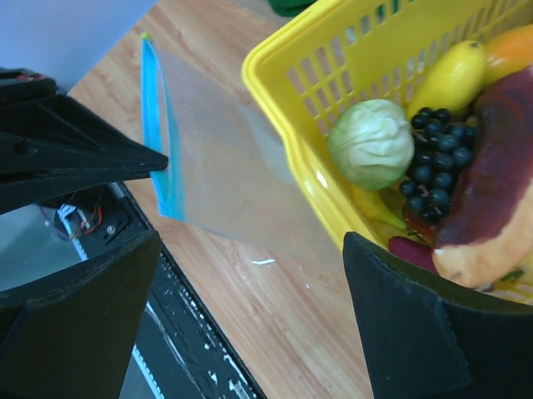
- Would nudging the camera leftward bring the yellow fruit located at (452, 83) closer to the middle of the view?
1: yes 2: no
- 2
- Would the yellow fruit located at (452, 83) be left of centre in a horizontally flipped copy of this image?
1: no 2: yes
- 2
